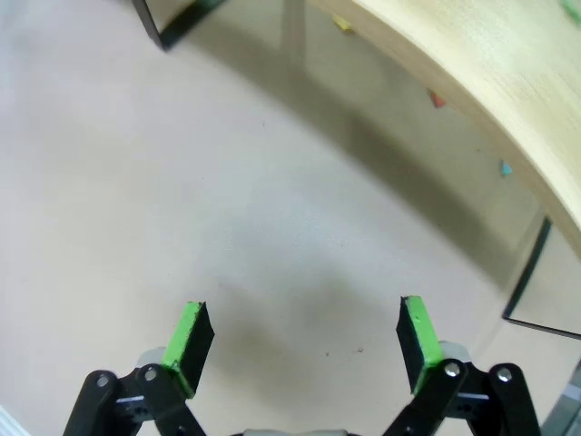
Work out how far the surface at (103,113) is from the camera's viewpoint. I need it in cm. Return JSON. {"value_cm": 23.7}
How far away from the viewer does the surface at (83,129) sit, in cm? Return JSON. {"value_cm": 23.4}
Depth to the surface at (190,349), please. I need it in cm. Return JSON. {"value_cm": 11.1}
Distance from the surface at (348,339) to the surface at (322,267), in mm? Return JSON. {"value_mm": 60}
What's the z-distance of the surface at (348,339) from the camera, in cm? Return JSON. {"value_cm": 24.1}
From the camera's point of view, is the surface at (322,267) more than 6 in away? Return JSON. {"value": true}
